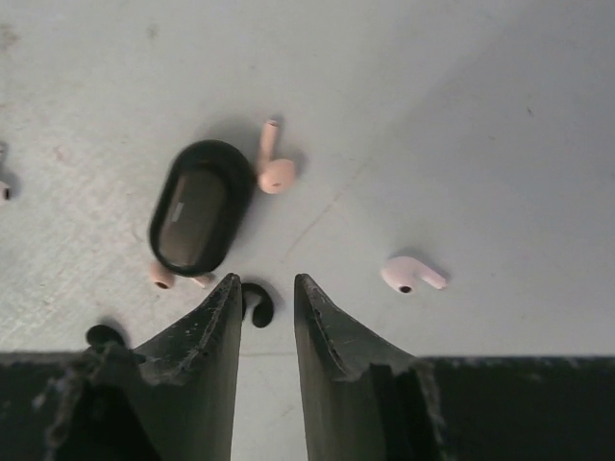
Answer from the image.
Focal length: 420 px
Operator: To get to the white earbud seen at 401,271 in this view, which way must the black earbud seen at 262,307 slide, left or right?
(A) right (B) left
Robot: A
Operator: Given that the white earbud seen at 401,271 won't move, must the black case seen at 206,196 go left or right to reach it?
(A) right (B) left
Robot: A
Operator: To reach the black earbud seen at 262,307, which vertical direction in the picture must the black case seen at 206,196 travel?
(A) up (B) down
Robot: B
